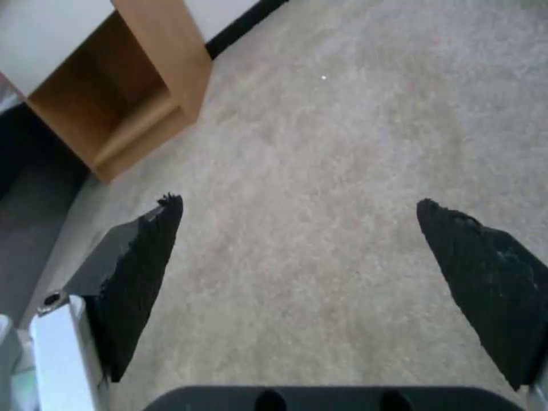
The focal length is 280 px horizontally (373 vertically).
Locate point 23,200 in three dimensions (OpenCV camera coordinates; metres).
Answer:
(-0.787, -0.013, 0.859)

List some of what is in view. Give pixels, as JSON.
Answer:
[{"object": "nightstand", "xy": [148, 85]}]

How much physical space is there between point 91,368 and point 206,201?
51.1 cm

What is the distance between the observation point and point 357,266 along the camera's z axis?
12.72 inches

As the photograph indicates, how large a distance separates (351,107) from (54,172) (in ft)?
3.53

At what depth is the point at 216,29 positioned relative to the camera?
0.98 meters

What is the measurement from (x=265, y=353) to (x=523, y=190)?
0.982ft

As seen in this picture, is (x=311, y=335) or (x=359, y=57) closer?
(x=311, y=335)

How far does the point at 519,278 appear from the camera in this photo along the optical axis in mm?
70

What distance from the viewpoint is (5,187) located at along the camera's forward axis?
2.529 feet

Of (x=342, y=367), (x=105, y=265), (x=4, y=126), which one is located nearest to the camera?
(x=105, y=265)

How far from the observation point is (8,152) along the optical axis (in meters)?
0.79

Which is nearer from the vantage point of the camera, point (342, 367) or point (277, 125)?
point (342, 367)

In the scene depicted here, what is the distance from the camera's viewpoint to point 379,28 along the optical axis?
55.8 cm

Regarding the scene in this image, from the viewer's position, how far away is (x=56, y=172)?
3.323ft

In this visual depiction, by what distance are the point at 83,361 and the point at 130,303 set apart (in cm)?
2.3

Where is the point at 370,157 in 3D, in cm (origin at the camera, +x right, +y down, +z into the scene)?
(13.6, -5.2, 39.7)

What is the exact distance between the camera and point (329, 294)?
323 millimetres
